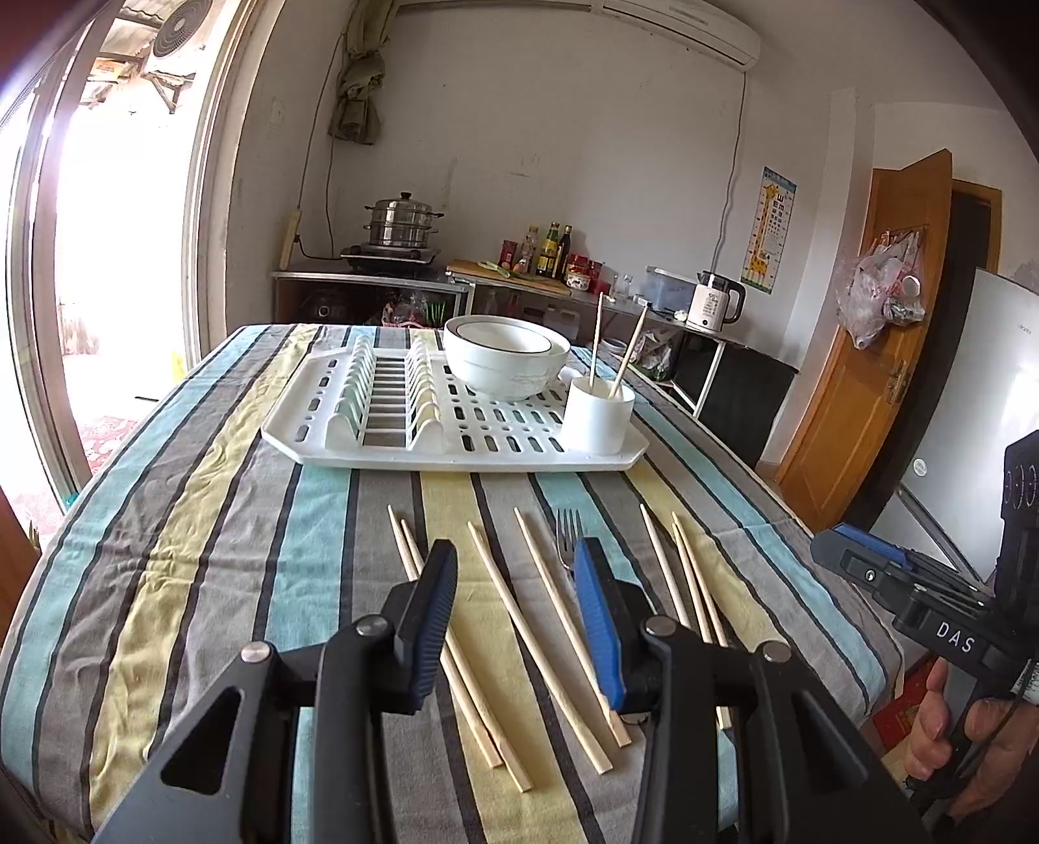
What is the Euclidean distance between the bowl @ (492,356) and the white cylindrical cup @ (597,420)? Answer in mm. Around 129 millimeters, point to point.
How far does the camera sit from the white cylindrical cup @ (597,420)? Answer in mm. Its depth is about 381 millimeters.
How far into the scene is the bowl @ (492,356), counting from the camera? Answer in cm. I'd estimate 41.5 centimeters.
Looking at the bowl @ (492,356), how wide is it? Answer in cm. 13.6 centimeters or so.
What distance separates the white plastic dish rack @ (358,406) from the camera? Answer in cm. I'd estimate 38.1 centimeters.
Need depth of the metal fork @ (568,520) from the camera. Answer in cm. I'd say 31.9 centimeters.
